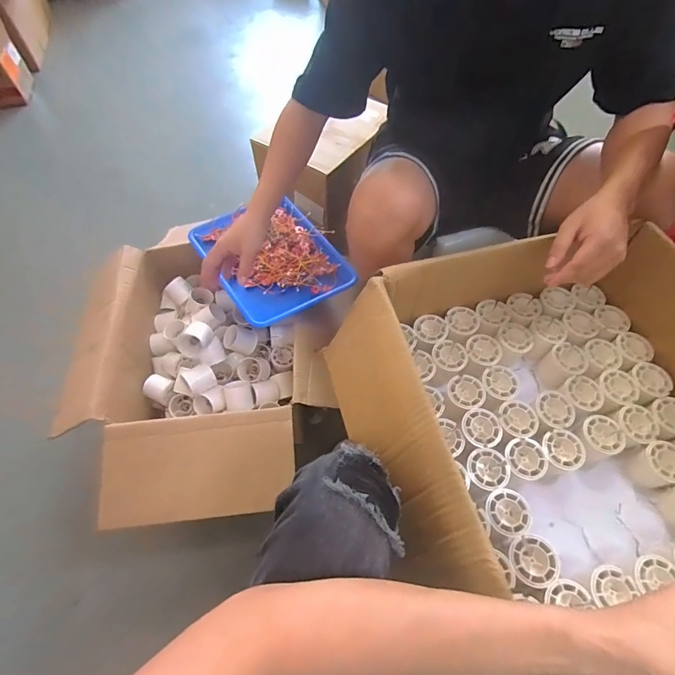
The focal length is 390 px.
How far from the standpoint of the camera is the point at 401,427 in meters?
0.463

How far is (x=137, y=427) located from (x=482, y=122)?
33.65 inches

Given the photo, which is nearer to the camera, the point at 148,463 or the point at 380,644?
the point at 380,644

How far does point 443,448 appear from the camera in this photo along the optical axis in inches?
15.98

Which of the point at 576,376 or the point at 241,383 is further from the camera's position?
the point at 241,383

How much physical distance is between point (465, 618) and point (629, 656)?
3.85 inches

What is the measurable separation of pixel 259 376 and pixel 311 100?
528mm

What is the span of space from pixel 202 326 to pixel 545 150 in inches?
29.38

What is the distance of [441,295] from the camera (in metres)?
0.631

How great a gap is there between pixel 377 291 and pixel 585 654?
0.390m

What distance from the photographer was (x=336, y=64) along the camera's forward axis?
682 mm

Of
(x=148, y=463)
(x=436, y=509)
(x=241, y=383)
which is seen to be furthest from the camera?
(x=241, y=383)

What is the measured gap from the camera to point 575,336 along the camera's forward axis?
0.628m

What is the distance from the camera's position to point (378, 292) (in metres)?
0.519

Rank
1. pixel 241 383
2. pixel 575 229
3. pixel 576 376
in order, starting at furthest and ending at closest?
pixel 241 383, pixel 576 376, pixel 575 229

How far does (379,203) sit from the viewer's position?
1.897 ft

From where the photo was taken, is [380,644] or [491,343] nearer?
[380,644]

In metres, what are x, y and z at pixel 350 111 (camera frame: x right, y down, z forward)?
(0.024, -0.423, 0.740)

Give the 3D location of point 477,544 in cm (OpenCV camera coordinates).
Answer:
(12.8, 19.0, 36.3)

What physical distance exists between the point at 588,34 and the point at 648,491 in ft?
2.165

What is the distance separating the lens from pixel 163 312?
0.943m

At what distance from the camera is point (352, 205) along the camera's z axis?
625mm

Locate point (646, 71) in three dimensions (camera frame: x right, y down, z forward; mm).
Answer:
(463, -399, 592)
